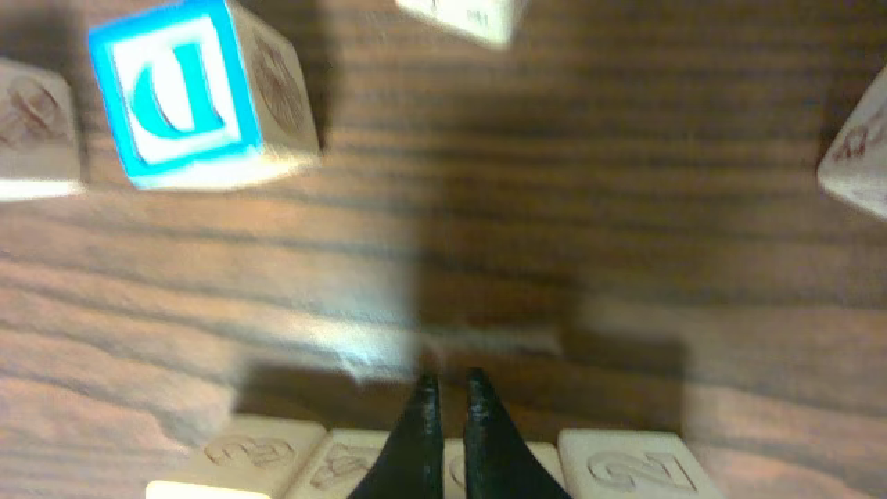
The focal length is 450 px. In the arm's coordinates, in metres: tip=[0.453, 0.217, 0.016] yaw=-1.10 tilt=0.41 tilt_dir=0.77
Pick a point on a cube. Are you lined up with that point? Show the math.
Cube: at (198, 71)
Where the gripper would land: (449, 379)
Gap right in the picture ≈ -0.045 m
Gap up in the picture ≈ 0.069 m
Picture right, in the arm's axes = (cos(yaw), sin(yaw)) = (cos(-1.10), sin(-1.10)) = (0.454, -0.891)
Picture up, in the arm's axes = (-sin(yaw), cos(yaw)) = (0.891, 0.454)
Move = gap right × picture right + gap up × picture up = -0.045 × (0.454, -0.891) + 0.069 × (0.891, 0.454) = (0.041, 0.071) m
Goal = tip + move = (0.453, 0.217) + (0.041, 0.071) = (0.494, 0.288) m
Length of the move = √(0.041² + 0.071²) = 0.082 m
Lined up (within 0.02 m)? 0.082 ≥ 0.02, so no
